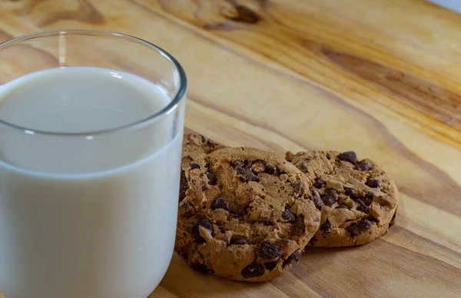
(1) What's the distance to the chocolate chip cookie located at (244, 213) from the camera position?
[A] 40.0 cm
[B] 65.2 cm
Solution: A
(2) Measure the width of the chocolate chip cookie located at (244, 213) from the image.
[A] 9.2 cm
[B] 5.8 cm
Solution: B
